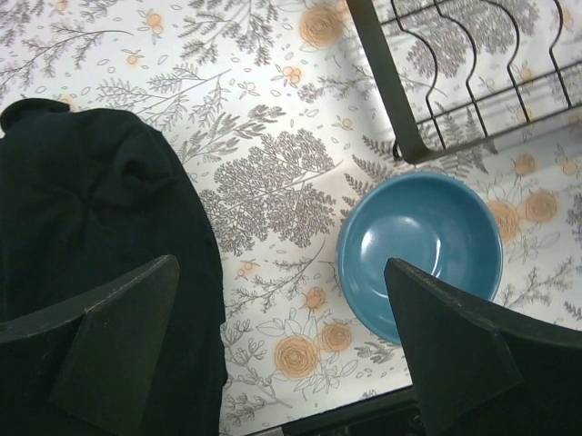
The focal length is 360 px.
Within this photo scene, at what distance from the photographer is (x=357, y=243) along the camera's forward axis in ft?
0.86

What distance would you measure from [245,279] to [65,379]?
0.829 feet

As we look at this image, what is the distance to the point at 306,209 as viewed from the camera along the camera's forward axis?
1.061ft

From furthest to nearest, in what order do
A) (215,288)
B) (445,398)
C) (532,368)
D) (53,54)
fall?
(53,54) → (215,288) → (445,398) → (532,368)

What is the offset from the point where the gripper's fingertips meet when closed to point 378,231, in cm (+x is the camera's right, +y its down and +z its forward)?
(7.3, -1.1, 12.1)

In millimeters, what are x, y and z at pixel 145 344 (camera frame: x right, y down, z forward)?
(-46, 41, 117)

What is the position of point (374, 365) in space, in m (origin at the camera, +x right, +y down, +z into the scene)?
(0.081, 0.130, 0.319)

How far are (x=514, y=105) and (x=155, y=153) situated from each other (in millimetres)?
310

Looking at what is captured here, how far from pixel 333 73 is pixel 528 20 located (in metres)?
0.18

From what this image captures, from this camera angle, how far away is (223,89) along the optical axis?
32.9 centimetres

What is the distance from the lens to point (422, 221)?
27.3 centimetres

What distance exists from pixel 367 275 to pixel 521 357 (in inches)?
7.90

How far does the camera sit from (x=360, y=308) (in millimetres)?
234

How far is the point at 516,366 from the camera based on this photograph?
0.07 meters

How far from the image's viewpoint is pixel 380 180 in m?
0.32

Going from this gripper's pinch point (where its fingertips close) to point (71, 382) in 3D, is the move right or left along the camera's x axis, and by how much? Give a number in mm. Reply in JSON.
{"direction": "left", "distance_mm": 45}

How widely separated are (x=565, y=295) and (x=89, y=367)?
1.218 ft

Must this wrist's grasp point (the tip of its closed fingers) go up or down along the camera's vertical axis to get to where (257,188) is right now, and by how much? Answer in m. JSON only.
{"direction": "up", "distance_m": 0.048}

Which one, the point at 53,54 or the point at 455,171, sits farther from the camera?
the point at 53,54

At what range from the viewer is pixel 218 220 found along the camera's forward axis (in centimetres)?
32.8

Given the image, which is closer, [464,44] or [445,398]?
[445,398]

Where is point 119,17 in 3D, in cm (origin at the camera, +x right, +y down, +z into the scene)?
(-15.6, -19.4, 33.5)

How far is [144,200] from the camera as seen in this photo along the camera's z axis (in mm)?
298

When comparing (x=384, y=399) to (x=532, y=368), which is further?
(x=384, y=399)

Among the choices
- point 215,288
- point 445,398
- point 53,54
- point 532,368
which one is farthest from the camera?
point 53,54

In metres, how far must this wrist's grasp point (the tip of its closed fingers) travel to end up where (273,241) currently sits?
0.18

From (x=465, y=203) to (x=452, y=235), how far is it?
0.104ft
